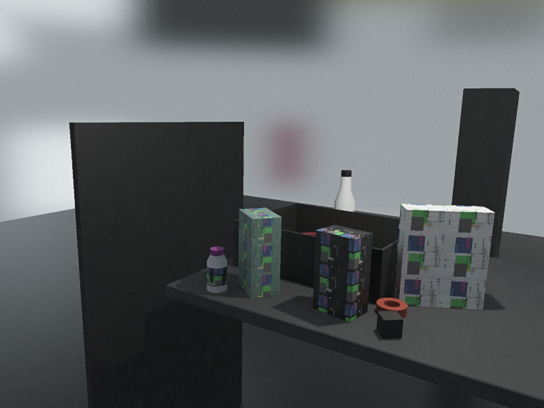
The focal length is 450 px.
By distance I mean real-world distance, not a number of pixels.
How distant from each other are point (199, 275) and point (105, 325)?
14.59 inches

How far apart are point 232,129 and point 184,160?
0.267 meters

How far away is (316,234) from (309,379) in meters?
1.426

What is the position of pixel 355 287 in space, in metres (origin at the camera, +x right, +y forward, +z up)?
(0.160, 0.850, -0.160)

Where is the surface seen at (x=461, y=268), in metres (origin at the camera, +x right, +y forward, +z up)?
(0.385, 0.906, -0.131)

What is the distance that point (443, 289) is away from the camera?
91.8cm

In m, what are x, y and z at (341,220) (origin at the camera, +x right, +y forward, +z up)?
(0.201, 1.288, -0.048)

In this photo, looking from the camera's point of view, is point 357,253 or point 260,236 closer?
point 357,253

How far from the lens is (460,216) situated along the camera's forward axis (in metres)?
0.886

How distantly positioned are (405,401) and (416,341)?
1.347 meters

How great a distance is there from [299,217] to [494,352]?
28.07 inches

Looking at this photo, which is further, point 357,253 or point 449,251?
point 449,251

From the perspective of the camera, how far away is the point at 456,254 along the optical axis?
902 millimetres

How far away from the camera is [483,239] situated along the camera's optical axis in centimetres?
89.1

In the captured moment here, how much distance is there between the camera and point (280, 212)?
1.300 m

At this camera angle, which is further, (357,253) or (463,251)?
(463,251)

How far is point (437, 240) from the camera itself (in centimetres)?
89.9

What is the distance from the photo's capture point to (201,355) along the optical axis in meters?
1.633

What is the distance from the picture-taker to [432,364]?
2.348 feet

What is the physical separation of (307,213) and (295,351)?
1223 mm

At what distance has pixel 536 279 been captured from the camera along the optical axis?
1102 millimetres
